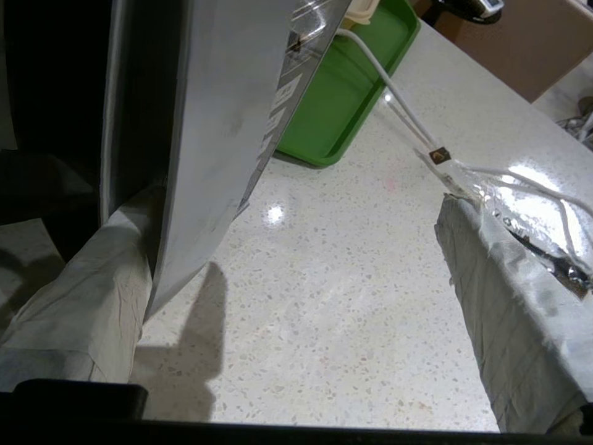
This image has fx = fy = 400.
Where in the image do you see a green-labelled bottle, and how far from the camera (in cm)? No green-labelled bottle in view
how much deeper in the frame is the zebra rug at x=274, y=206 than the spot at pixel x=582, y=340 Not in view
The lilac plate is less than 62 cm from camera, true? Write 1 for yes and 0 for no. Can't see any lilac plate
